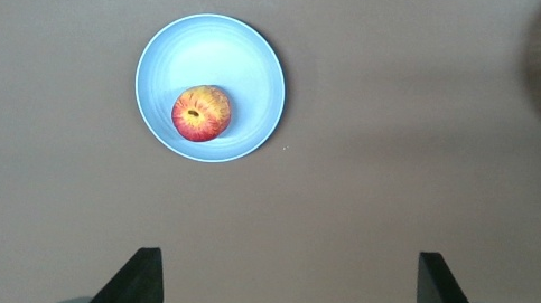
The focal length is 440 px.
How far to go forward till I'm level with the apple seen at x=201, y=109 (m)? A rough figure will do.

roughly 0.38 meters

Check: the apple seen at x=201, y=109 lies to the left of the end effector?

yes

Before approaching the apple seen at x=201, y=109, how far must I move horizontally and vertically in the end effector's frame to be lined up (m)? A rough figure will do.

left: 0.14 meters, up: 0.03 meters

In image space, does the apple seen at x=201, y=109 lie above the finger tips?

yes

